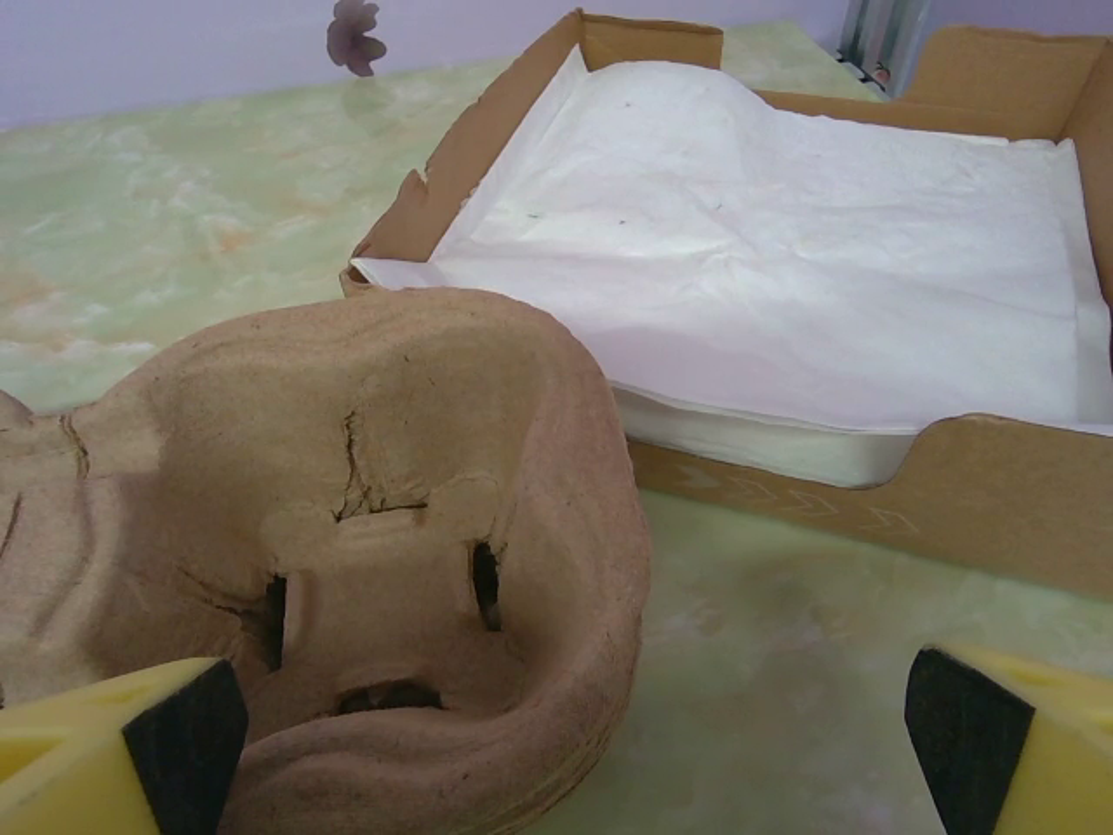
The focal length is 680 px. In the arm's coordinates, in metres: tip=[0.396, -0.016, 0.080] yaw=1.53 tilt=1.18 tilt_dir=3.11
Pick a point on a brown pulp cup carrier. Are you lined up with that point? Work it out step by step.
Brown pulp cup carrier: pixel (350, 524)
Spot straight below the gripper: (574, 689)
Offset right in the image ≈ -0.052 m
Offset up in the image ≈ 0.054 m
Image right, in the arm's axes = (cos(yaw), sin(yaw)) = (cos(1.53), sin(1.53)) = (0.041, 0.999)
Image up, in the arm's axes = (-sin(yaw), cos(yaw)) = (-0.999, 0.041)
Move = offset right × image right + offset up × image up = -0.052 × (0.041, 0.999) + 0.054 × (-0.999, 0.041) = (-0.056, -0.050) m
Target = tip + move = (0.396, -0.016) + (-0.056, -0.050) = (0.340, -0.066) m
Length of the move = √((-0.056)² + (-0.050)²) = 0.075 m
Lined up (within 0.02 m)? 0.075 ≥ 0.02, so no
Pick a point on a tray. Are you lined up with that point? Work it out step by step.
Tray: pixel (783, 261)
Spot straight below the gripper: (574, 689)
Offset right in the image ≈ 0.071 m
Offset up in the image ≈ 0.151 m
Image right, in the arm's axes = (cos(yaw), sin(yaw)) = (cos(1.53), sin(1.53)) = (0.041, 0.999)
Image up, in the arm's axes = (-sin(yaw), cos(yaw)) = (-0.999, 0.041)
Move = offset right × image right + offset up × image up = 0.071 × (0.041, 0.999) + 0.151 × (-0.999, 0.041) = (-0.148, 0.077) m
Target = tip + move = (0.396, -0.016) + (-0.148, 0.077) = (0.248, 0.061) m
Length of the move = √((-0.148)² + 0.077²) = 0.167 m
Lined up (within 0.02 m)? 0.167 ≥ 0.02, so no
